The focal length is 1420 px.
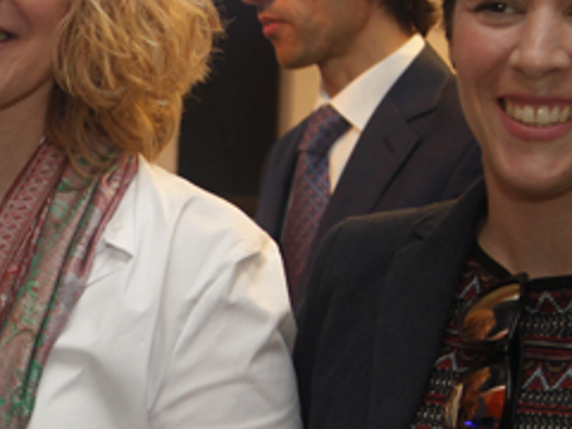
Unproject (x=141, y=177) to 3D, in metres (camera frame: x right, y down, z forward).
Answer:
(-0.18, -0.05, 1.74)

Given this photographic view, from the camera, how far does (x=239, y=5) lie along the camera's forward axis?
802 centimetres

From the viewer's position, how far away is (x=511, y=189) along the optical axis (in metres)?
1.70

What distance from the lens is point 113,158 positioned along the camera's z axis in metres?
1.75

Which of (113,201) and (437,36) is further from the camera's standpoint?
(437,36)

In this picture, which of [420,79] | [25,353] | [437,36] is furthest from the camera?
[437,36]

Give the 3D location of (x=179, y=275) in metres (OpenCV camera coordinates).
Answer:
(-0.12, 0.07, 1.63)

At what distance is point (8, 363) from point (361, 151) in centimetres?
142

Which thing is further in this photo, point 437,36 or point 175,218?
point 437,36

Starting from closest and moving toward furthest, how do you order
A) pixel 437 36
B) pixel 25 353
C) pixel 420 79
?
pixel 25 353
pixel 420 79
pixel 437 36

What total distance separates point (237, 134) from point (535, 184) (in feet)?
22.5

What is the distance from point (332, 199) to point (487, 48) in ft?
4.09

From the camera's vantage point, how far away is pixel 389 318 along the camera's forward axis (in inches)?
66.4

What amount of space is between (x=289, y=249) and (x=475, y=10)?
149cm

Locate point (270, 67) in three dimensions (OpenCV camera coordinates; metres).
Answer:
(-0.10, -0.86, 8.43)

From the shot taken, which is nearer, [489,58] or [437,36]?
[489,58]

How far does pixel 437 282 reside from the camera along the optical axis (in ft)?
5.58

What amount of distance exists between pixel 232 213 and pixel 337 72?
168 cm

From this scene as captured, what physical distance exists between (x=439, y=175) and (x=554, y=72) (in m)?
1.13

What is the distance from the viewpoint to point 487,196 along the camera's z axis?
1797 mm

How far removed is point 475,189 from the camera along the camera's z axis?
1.79 m

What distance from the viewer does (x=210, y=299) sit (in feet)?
5.32

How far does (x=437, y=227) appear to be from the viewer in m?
1.77
